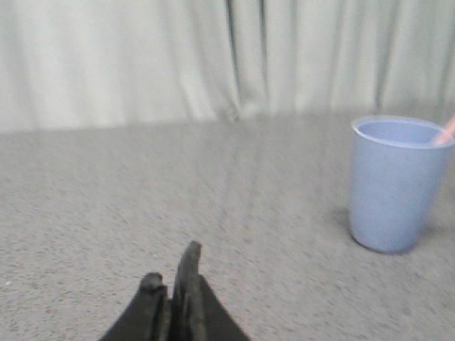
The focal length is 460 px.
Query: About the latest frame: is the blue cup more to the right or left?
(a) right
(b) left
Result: a
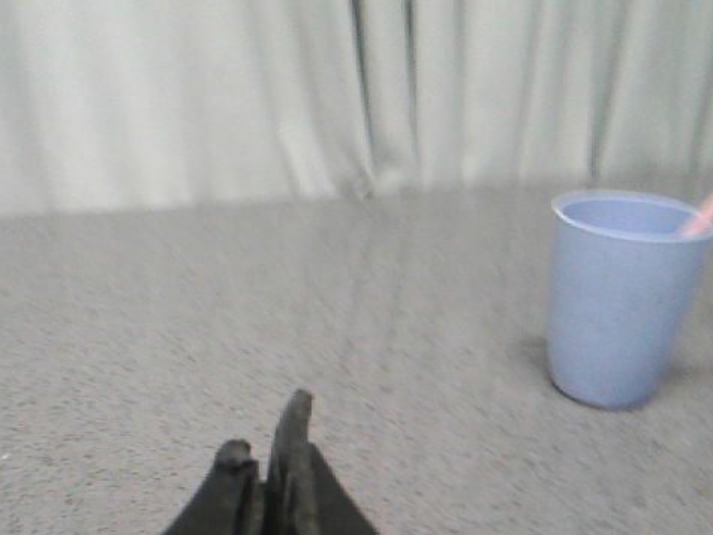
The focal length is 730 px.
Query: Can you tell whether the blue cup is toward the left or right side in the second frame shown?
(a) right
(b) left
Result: a
